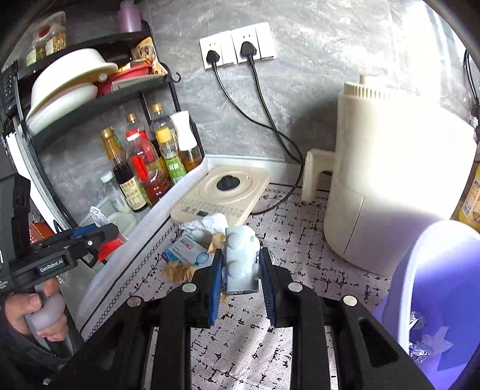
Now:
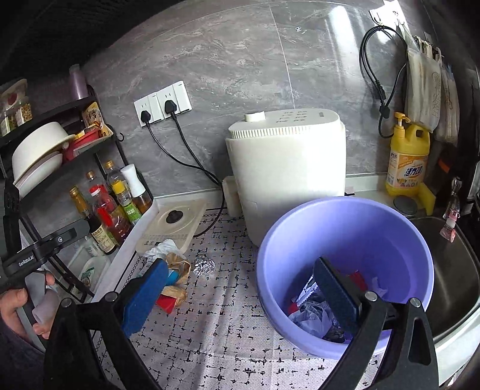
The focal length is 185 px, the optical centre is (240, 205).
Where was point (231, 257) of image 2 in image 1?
[295, 255]
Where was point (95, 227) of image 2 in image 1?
[125, 179]
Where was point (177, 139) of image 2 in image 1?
[250, 90]
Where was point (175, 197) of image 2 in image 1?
[232, 160]
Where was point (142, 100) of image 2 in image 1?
[211, 38]
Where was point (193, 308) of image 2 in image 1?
[233, 314]
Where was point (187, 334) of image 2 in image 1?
[217, 348]
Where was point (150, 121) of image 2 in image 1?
[218, 63]
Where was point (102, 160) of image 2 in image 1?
[148, 102]
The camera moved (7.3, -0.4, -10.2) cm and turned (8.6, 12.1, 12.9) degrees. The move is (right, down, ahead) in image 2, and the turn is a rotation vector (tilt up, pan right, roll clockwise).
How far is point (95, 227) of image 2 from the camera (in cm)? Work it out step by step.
In image 1: (125, 179)
Lens distortion: too large to triangulate
Estimated depth: about 44.0 cm
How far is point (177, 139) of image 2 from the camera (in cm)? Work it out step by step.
In image 1: (250, 90)
Lens distortion: too large to triangulate
Estimated depth: about 48.6 cm
